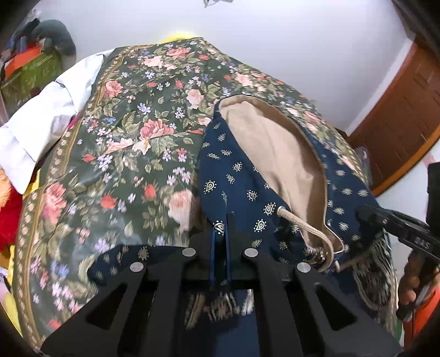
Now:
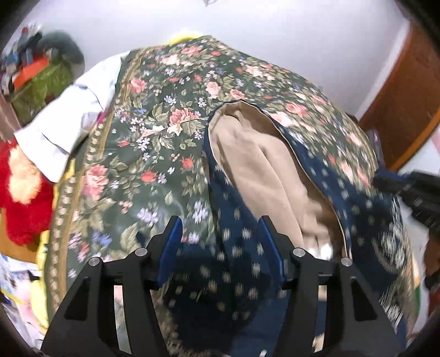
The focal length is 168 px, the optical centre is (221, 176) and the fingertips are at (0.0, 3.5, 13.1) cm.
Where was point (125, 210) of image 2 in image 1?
[82, 239]
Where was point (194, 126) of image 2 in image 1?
[165, 143]
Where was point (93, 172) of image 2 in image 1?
[52, 192]
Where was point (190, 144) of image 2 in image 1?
[156, 167]
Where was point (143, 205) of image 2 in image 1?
[100, 236]
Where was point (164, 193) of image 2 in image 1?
[123, 224]
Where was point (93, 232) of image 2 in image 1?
[51, 260]
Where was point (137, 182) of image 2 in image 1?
[96, 208]
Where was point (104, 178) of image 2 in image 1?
[62, 200]
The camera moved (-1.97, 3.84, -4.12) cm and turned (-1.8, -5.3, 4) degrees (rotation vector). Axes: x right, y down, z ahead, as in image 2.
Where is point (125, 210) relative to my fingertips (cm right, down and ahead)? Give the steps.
Same point in image 1: (82, 239)
Lens distortion: too large to triangulate
Depth ≈ 20.4 cm
Right of the camera ≈ -13.4 cm
Down from the camera ≈ 4.7 cm
From the fingertips = (right, down, depth) - fingertips = (-13.4, 4.7, 20.4) - (0.0, 3.5, 13.1) = (-13.4, 1.2, 7.3) cm
Between the fingers? no
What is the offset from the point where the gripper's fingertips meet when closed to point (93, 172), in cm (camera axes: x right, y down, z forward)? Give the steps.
Same point in image 1: (52, 192)
Lens distortion: too large to triangulate
Depth ≈ 20.6 cm
Right of the camera ≈ -19.9 cm
Down from the camera ≈ -0.6 cm
From the fingertips = (right, down, depth) - fingertips = (-19.9, -0.6, 20.6) - (0.0, 3.5, 13.1) = (-19.9, -4.1, 7.5) cm
Between the fingers? no
